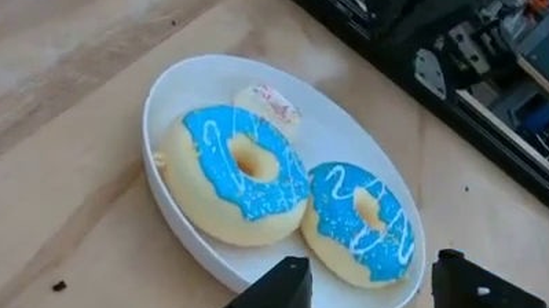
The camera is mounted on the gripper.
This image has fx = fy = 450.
Vertical direction from the gripper axis to the white plate at pixel (161,106) in wrist view: up
the white plate at pixel (161,106) depth estimate (inches): 9.3
left or right from the gripper to the white plate at pixel (161,106): left
